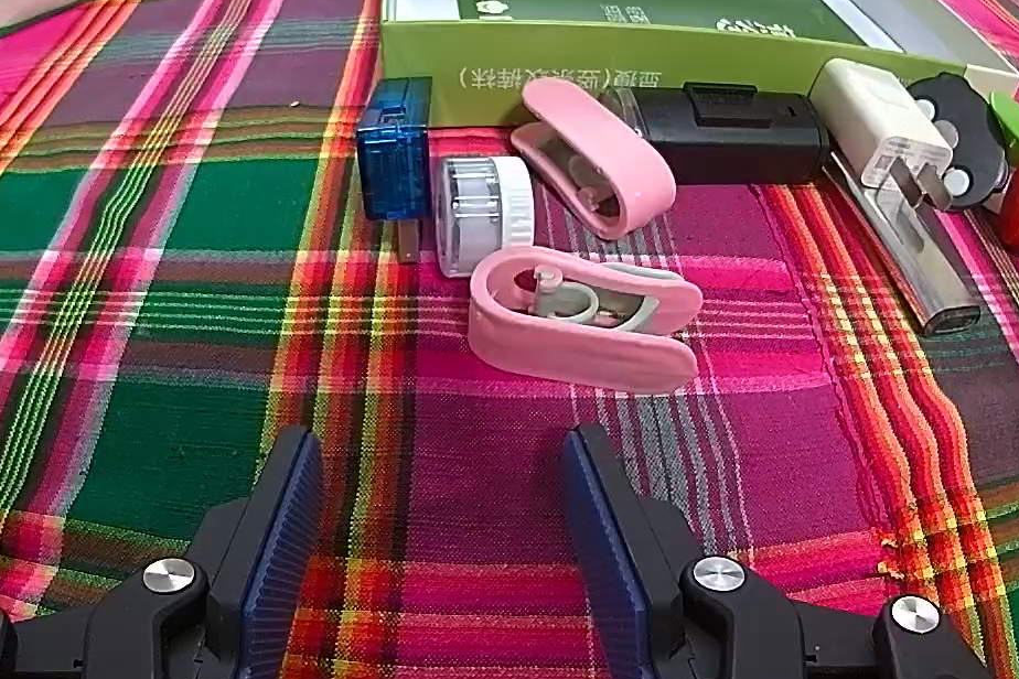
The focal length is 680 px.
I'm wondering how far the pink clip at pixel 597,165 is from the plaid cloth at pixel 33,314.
0.146 m
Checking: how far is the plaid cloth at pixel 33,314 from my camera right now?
0.152 m
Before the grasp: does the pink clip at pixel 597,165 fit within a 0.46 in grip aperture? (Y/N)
N
